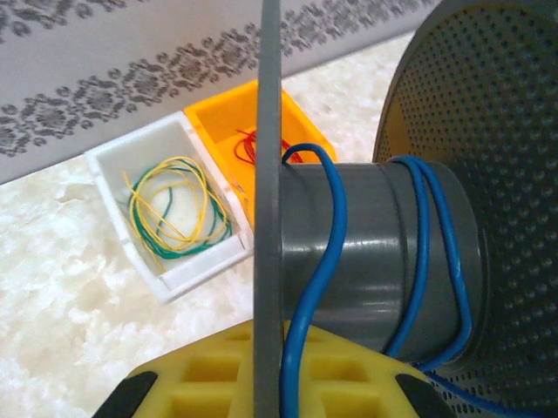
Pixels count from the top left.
Q: Distance between the point at (92, 210) and the grey plastic spool located at (375, 236) please
A: around 41.7 cm
Q: Out of the grey plastic spool located at (375, 236) and the point at (356, 18), which one is the farther away?
A: the point at (356, 18)
Q: Checking: how far is the point at (92, 210) from my camera right now?
A: around 43.4 cm
Q: distance from camera to the point at (235, 16)?
A: around 41.9 cm
